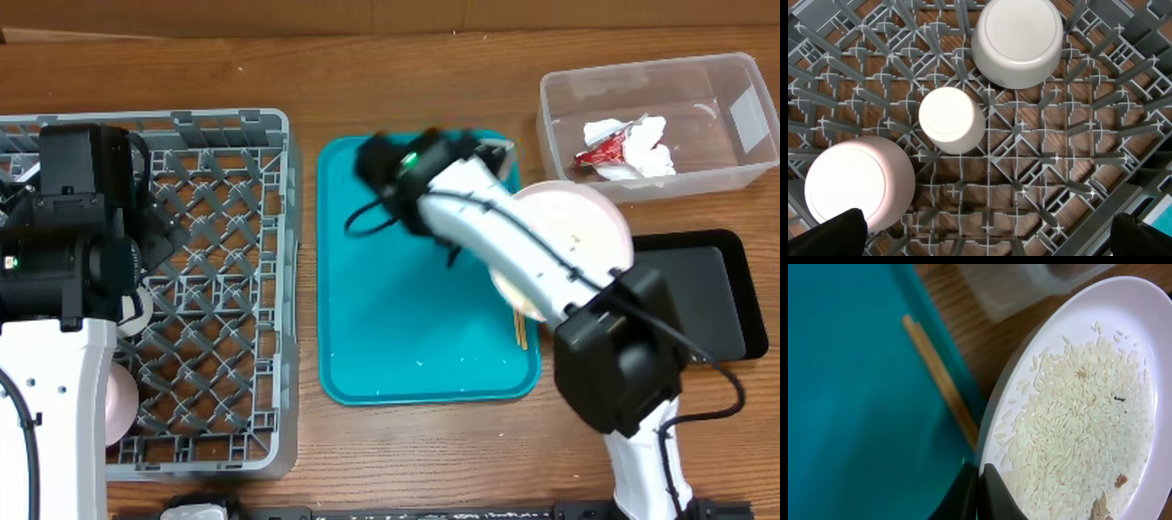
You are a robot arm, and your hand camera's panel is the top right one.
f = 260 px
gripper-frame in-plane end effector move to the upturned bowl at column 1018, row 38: Right 3.3 cm, then up 4.2 cm
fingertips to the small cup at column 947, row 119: 17.2 cm
